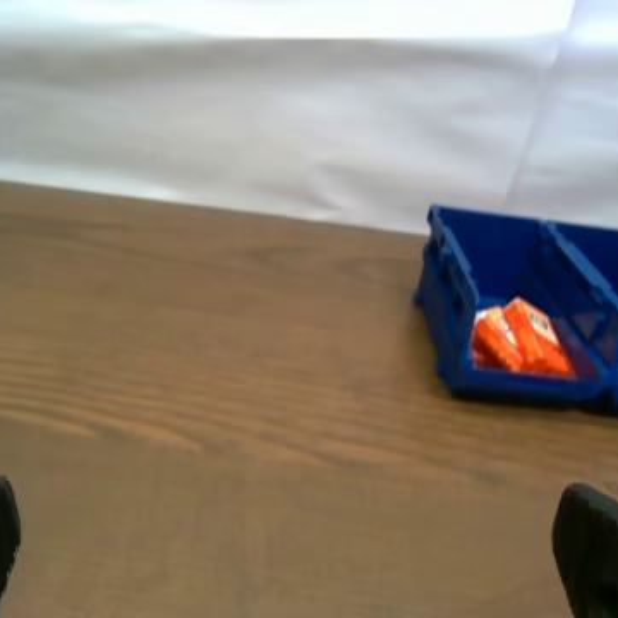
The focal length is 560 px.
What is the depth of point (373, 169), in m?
0.573
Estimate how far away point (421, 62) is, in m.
0.516
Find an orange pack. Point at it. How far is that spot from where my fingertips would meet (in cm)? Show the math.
Where the fingertips would meet: at (276, 516), depth: about 9.6 cm
Orange pack: at (545, 354), depth: about 37.4 cm
Ahead = object depth - fingertip depth = 37.4 - 9.6 = 27.8 cm
Right of the fingertips: about 18.2 cm
Down from the fingertips: about -0.6 cm
Distance = sqrt(ahead^2 + right^2 + down^2) = sqrt(27.8^2 + 18.2^2 + (-0.6)^2) = 33.2 cm
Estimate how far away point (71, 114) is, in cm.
57.7
